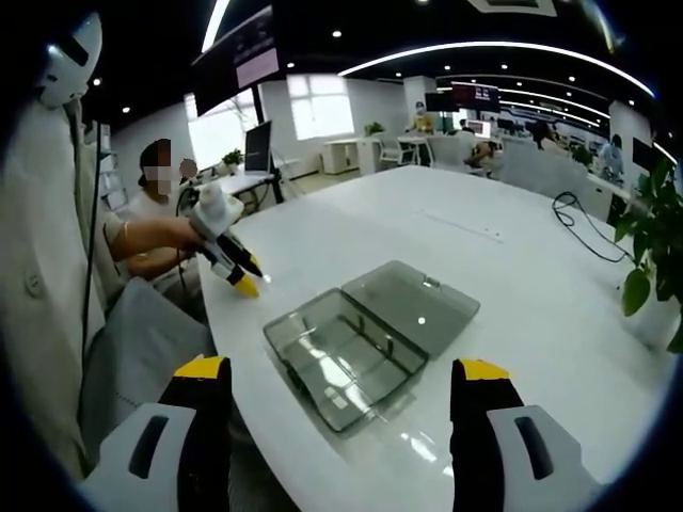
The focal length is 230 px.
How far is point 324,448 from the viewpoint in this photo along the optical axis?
6.56 inches

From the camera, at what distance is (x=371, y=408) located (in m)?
0.163

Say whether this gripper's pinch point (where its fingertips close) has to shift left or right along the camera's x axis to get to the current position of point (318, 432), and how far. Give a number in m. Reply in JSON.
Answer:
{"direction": "left", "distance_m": 0.028}

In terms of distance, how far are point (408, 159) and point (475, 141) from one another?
167.1 cm

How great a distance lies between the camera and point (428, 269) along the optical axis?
1.259ft

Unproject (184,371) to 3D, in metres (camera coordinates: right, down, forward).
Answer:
(-0.075, 0.053, 0.078)

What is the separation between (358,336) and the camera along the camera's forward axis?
0.942ft

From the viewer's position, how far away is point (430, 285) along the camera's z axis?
312 mm

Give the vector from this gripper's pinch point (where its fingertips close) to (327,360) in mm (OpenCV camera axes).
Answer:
(-23, 61, 136)

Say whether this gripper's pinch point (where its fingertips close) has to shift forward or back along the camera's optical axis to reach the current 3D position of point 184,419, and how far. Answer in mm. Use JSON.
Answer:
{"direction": "back", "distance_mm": 76}

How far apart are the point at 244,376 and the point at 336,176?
458.2 centimetres

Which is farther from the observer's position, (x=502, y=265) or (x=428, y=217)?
(x=428, y=217)

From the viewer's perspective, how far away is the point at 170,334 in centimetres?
24.4

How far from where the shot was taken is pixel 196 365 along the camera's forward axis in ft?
0.278

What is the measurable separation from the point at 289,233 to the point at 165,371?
1.520 feet

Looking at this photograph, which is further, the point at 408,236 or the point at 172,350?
the point at 408,236

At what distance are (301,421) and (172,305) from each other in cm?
25.9

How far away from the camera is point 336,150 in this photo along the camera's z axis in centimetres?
433.3

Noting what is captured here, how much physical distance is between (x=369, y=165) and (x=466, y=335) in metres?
3.871

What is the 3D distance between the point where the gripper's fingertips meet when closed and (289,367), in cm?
11.4

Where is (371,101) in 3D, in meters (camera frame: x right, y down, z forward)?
(0.775, -4.167, 4.805)

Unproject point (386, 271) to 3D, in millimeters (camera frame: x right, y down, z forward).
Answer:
(71, 17, 356)

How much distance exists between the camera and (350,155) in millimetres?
4459

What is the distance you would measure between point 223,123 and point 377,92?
155.89 inches

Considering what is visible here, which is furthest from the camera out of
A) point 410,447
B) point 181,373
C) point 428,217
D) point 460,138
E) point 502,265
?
point 460,138

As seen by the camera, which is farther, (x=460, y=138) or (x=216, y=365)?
(x=460, y=138)

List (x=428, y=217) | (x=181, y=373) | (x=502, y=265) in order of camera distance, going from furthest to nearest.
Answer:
(x=428, y=217)
(x=502, y=265)
(x=181, y=373)
